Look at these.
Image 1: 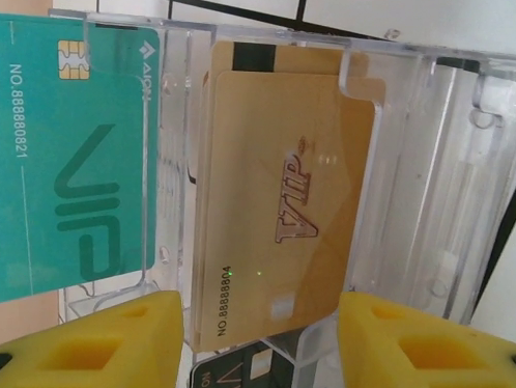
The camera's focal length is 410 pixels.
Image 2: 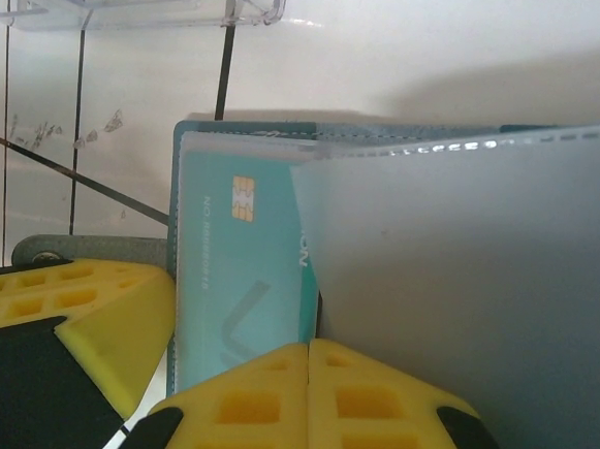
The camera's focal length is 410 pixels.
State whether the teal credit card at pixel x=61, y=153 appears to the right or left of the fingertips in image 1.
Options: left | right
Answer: left
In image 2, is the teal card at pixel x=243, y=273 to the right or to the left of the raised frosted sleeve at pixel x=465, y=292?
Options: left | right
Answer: left
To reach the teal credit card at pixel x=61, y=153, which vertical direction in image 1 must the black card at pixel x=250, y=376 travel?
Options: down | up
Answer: up
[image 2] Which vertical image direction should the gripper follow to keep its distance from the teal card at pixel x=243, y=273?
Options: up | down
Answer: down
